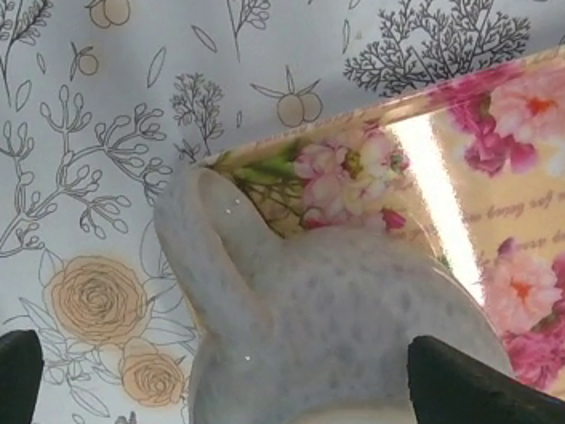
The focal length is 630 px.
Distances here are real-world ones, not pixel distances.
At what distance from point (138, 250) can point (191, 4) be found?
8.9 cm

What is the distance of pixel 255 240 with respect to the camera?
0.588ft

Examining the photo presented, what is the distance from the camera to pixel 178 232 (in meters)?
0.161

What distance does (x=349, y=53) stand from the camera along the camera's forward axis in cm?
21.3

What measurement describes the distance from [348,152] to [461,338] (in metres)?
0.080

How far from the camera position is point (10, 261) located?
234mm

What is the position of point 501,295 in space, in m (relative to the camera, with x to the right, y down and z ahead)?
(0.080, 0.031, 0.237)

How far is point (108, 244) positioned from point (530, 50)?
0.159 m

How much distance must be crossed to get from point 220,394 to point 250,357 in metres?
0.013

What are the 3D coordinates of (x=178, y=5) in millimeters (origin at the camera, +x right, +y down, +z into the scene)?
(-34, -66, 207)

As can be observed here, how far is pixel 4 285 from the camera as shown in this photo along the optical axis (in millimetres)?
237

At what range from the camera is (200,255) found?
159mm

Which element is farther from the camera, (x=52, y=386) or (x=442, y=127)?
(x=52, y=386)

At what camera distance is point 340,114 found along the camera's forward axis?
0.219 meters

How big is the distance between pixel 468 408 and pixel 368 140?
120 mm

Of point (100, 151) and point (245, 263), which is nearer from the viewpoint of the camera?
point (245, 263)

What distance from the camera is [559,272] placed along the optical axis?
0.235 meters

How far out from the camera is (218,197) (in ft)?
0.583

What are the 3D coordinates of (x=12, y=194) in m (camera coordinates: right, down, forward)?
(-0.100, -0.007, 0.225)

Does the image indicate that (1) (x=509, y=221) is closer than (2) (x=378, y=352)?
No

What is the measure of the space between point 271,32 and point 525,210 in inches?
4.19

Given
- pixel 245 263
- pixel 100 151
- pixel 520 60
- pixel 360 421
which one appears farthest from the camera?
pixel 100 151

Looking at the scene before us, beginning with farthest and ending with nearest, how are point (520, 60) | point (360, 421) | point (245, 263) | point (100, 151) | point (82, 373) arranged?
1. point (82, 373)
2. point (100, 151)
3. point (520, 60)
4. point (245, 263)
5. point (360, 421)
